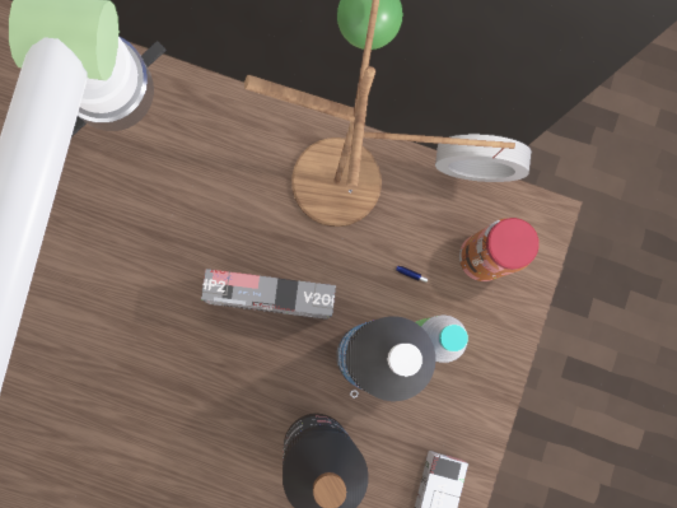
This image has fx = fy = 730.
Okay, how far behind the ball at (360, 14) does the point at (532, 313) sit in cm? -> approx. 30.3 cm
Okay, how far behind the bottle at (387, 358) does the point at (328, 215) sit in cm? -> approx. 29.9 cm
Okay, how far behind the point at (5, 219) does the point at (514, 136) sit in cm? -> approx. 107.3 cm
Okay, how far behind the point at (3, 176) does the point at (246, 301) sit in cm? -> approx. 43.8 cm
